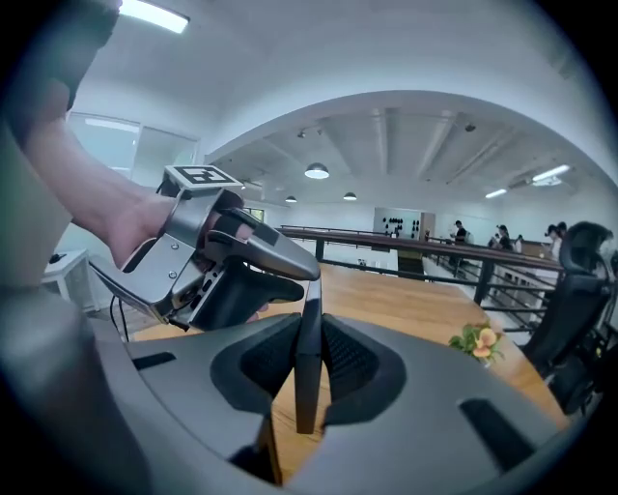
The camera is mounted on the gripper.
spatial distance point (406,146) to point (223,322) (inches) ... 192
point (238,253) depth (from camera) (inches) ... 5
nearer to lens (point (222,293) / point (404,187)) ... point (222,293)
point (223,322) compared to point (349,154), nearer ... point (223,322)
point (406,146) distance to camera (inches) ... 123
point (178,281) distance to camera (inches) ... 3
